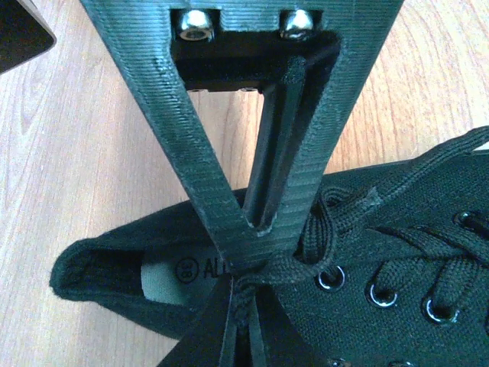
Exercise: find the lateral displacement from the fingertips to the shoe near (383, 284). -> 0.042 metres right
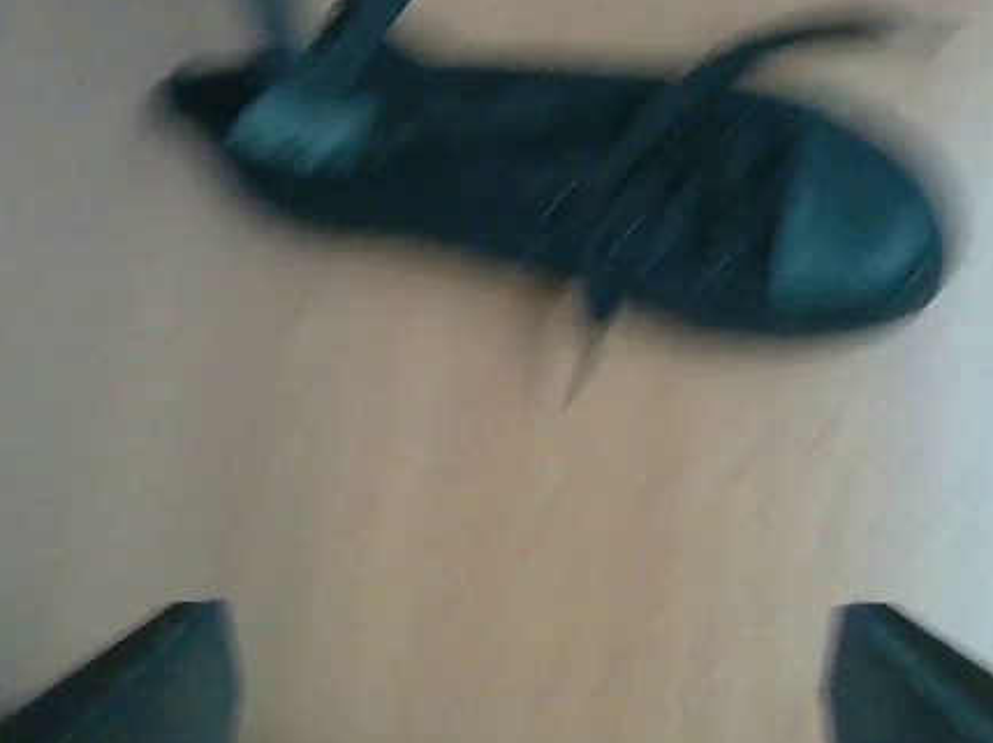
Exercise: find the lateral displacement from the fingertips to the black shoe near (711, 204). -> 0.054 metres right
